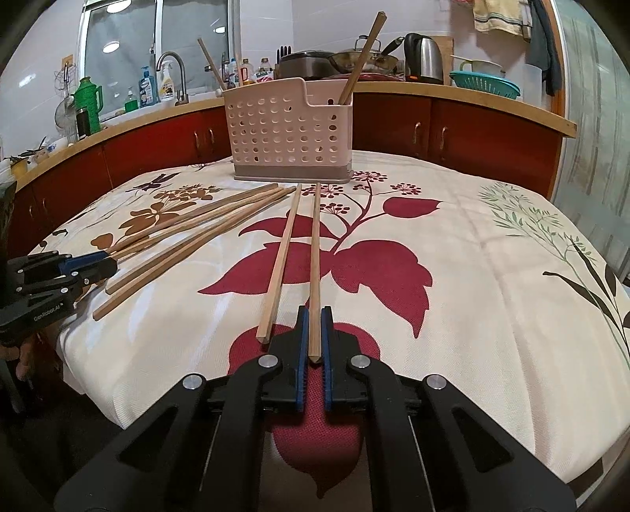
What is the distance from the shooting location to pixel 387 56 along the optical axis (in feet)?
2.348

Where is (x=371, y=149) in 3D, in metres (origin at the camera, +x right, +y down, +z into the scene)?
(0.186, -0.347, 0.744)

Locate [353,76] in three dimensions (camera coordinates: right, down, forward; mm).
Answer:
(43, -201, 220)

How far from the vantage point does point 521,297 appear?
128 millimetres

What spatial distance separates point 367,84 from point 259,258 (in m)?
0.730

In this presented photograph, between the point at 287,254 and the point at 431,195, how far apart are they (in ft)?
0.685

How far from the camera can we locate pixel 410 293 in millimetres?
145

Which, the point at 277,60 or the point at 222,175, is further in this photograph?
the point at 277,60

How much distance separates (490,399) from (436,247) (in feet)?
0.435

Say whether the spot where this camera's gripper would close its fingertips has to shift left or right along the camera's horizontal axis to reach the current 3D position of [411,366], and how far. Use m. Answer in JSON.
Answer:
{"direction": "right", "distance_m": 0.047}

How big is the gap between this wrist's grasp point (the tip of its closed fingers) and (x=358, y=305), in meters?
0.028

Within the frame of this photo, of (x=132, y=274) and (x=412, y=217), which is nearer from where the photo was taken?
(x=132, y=274)

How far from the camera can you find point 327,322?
0.350 ft

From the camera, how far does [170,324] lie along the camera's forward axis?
0.424 ft

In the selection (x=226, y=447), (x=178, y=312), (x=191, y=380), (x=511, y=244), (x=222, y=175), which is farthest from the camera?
(x=222, y=175)

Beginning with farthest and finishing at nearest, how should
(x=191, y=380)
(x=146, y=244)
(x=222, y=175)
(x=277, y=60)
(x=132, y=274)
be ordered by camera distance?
1. (x=277, y=60)
2. (x=222, y=175)
3. (x=146, y=244)
4. (x=132, y=274)
5. (x=191, y=380)

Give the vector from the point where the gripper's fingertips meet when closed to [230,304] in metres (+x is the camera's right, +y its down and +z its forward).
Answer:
(-0.055, -0.004, 0.016)

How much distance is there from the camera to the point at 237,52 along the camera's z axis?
115.0cm

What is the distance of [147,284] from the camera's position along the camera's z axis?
160 millimetres

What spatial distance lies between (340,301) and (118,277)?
19.6cm

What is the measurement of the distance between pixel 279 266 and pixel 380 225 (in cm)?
10.5

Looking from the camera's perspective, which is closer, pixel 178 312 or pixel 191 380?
pixel 191 380

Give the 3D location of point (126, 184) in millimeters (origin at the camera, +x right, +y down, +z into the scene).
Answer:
(-506, -186, 484)

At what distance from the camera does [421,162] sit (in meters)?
0.464

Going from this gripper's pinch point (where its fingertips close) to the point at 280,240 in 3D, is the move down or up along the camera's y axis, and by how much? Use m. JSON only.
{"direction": "up", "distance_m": 0.048}

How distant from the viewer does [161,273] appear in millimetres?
172

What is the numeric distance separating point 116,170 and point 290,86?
2.558ft
